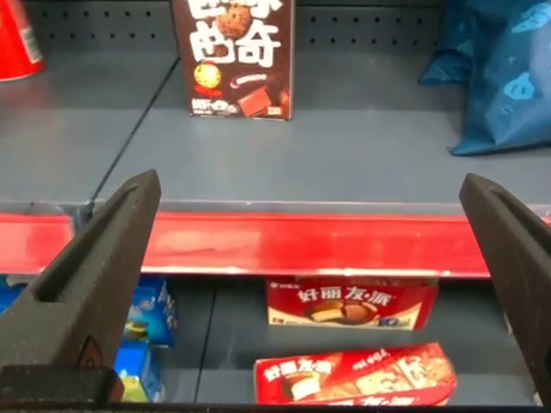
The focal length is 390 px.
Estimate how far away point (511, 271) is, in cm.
9.7
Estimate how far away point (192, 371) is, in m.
0.597
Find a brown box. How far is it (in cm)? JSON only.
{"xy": [233, 47], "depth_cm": 31.8}
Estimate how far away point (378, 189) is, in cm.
27.1
